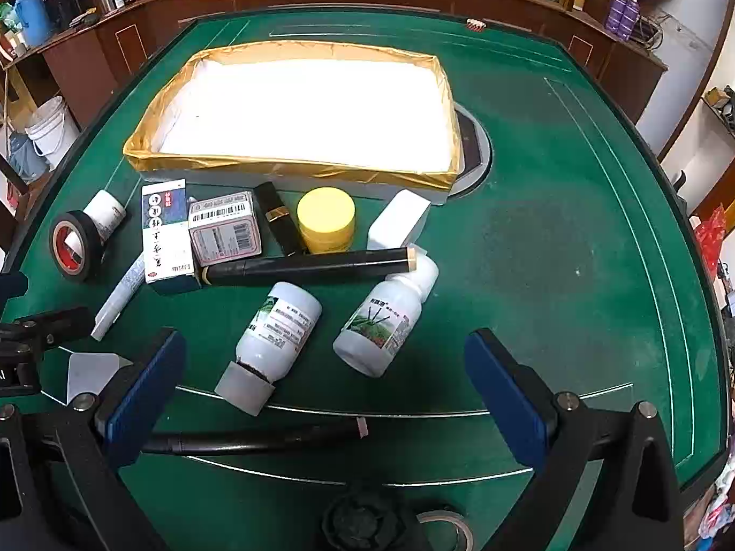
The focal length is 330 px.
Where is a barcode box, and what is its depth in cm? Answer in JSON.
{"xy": [221, 224], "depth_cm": 20.7}
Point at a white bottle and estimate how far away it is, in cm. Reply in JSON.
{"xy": [379, 326], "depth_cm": 17.0}
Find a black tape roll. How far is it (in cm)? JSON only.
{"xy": [73, 266], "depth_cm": 21.6}
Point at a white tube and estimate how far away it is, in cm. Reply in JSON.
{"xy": [129, 283], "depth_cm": 21.5}
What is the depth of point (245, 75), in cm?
36.0
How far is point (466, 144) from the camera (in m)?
0.299
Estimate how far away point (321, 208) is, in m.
0.221
